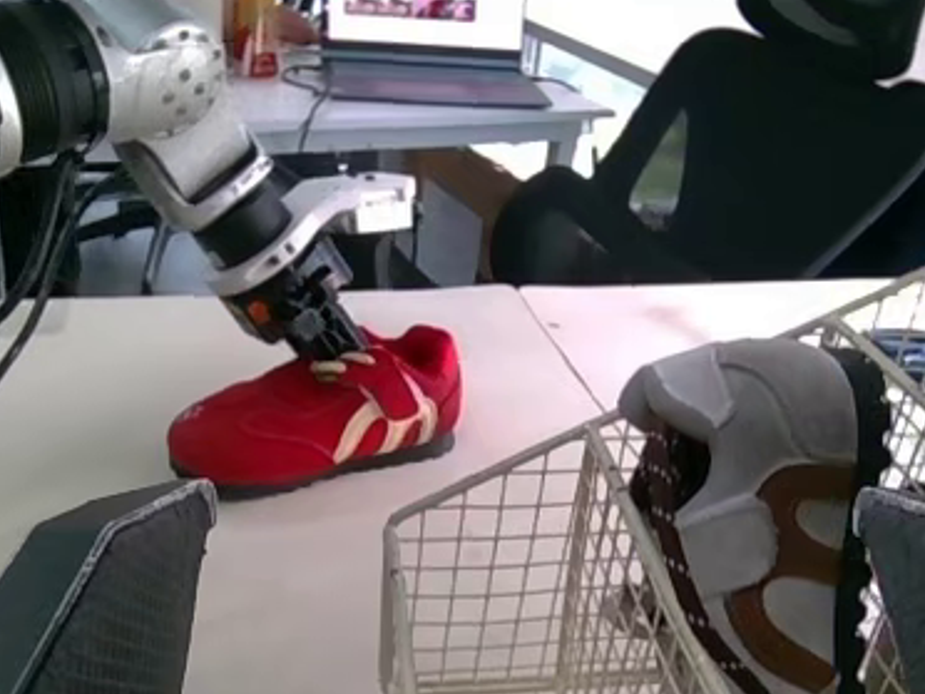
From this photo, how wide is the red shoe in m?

0.063

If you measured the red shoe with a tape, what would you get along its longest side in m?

0.161

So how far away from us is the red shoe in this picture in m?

0.521

